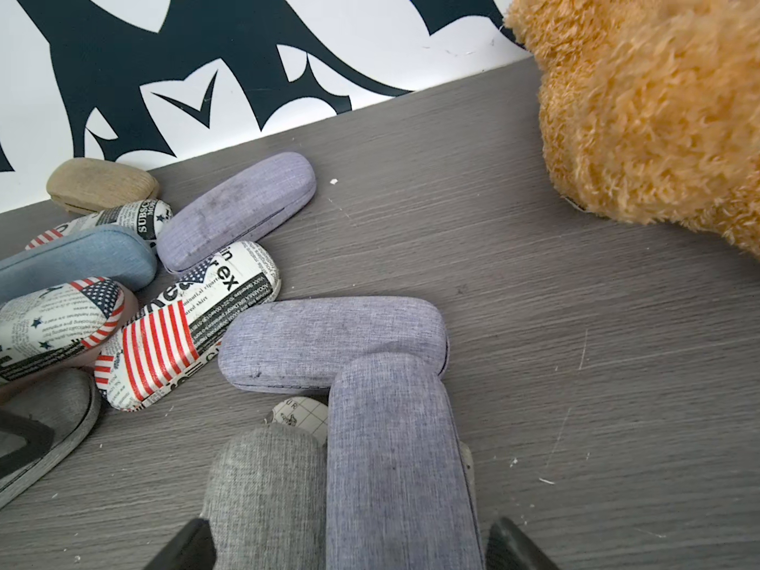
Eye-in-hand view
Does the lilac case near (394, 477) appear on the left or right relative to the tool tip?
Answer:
right
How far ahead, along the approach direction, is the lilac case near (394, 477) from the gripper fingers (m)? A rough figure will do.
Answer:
0.05 m
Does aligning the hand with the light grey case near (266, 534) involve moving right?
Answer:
no
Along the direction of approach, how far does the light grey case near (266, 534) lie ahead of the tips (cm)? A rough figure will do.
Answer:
4 cm
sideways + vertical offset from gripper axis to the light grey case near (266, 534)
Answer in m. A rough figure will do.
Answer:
0.04 m left, 0.05 m down
